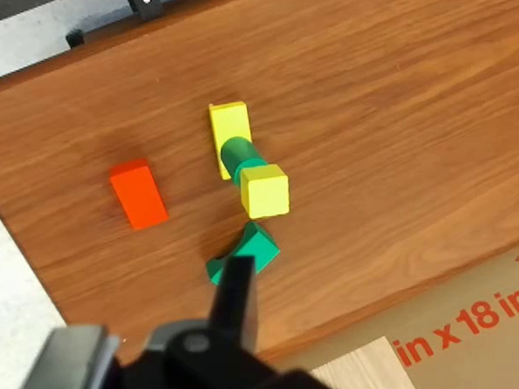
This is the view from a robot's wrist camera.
the yellow cube at pixel (264, 183)_width: 0.04m
depth at the yellow cube at pixel (264, 183): 0.47m
